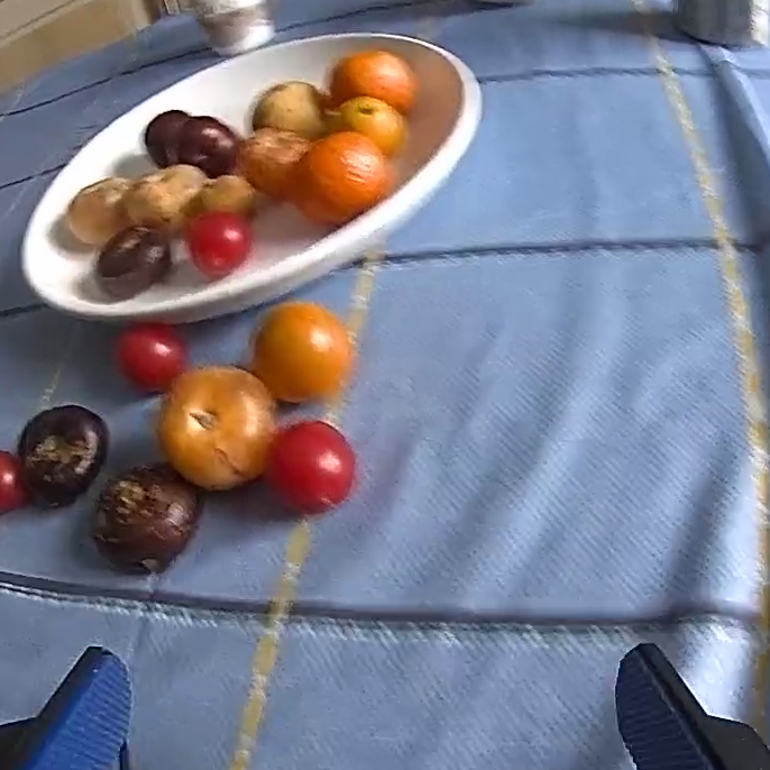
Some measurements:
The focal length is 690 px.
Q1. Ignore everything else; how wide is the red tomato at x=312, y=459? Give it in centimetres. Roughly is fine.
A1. 3 centimetres

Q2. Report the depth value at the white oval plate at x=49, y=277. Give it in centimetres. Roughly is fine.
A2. 32 centimetres

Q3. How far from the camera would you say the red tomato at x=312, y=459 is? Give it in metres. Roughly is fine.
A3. 0.23 metres

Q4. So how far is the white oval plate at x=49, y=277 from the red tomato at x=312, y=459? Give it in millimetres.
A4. 197 millimetres

